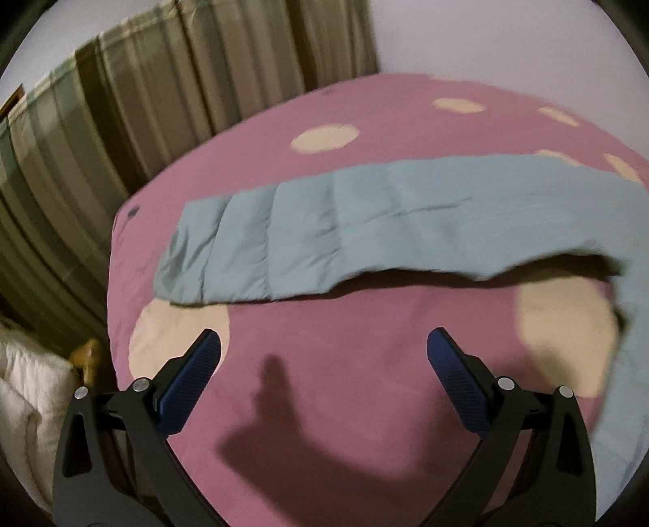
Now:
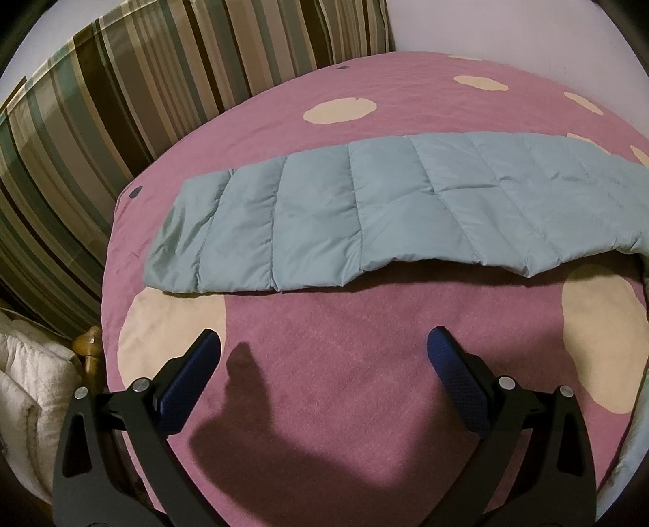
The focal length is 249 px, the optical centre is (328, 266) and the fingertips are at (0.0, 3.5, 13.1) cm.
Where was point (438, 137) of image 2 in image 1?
[411, 164]
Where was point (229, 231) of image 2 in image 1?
[229, 250]
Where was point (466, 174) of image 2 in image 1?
[432, 197]
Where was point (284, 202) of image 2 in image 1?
[276, 225]
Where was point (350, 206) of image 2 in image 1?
[332, 228]
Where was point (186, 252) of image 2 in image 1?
[191, 268]
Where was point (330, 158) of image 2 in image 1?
[316, 186]
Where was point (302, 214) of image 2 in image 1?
[292, 235]
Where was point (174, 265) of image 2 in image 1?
[181, 280]
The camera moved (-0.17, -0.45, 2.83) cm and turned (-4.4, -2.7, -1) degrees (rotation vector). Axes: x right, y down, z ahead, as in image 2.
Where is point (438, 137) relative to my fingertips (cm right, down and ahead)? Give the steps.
Same point in image 1: (411, 164)
Lens distortion: too large to triangulate
Estimated depth ≈ 16.7 cm
Right of the camera ≈ 8.8 cm
Down from the camera ≈ -10.4 cm
Offset = (right, down, depth) − fingertips = (8.8, -10.4, 16.7) − (0.0, 3.5, 13.1) = (8.8, -13.9, 3.6) cm
Between the fingers? no
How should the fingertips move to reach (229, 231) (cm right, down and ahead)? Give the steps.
Same point in image 1: (229, 250)
Lens distortion: small
With the camera's turn undone = (229, 250) rotated by (4.4, 2.7, 1) degrees = (242, 229)
Parallax in x = 242 − 229 = 13 px
Pixels from centre = 242 − 328 = -86 px
Depth = (focal length × move right − pixels from centre × move ahead) ÷ parallax = (249 × (-0.17) − (-86) × 2.83) ÷ 13 = (-42.33 − (-243.38)) ÷ 13 = 201.05 ÷ 13 = 15.5 cm
Right of the camera ≈ -6.6 cm
Down from the camera ≈ -2.4 cm
Offset = (right, down, depth) − fingertips = (-6.6, -2.4, 15.5) − (0.0, 3.5, 13.1) = (-6.6, -5.9, 2.4) cm
Between the fingers? no
